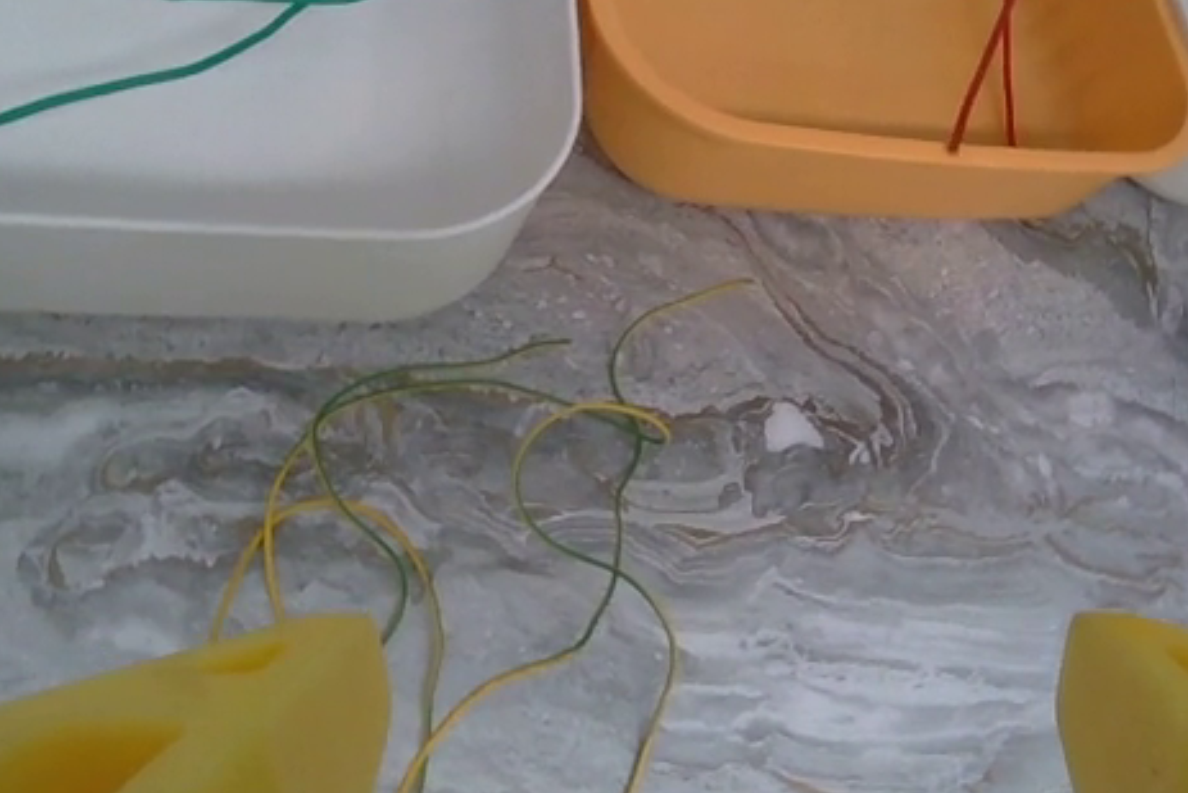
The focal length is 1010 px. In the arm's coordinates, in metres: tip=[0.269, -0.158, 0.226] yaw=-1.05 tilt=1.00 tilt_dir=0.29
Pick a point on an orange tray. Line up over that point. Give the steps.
Orange tray: at (850, 165)
Spot straight below the gripper: (456, 787)
Gap right in the image: about 0.097 m
Gap up in the image: about 0.181 m
Image right, in the arm's axes = (cos(yaw), sin(yaw)) = (cos(-1.05), sin(-1.05)) = (0.498, -0.867)
Image up, in the arm's axes = (-sin(yaw), cos(yaw)) = (0.867, 0.498)
Move = gap right * image right + gap up * image up = 0.097 * (0.498, -0.867) + 0.181 * (0.867, 0.498) = (0.205, 0.006) m
Target = tip + move = (0.269, -0.158) + (0.205, 0.006) = (0.474, -0.152) m
Distance to move = sqrt(0.205^2 + 0.006^2) = 0.205 m
Lined up before the move (within 0.02 m)? 0.205 >= 0.02, so no
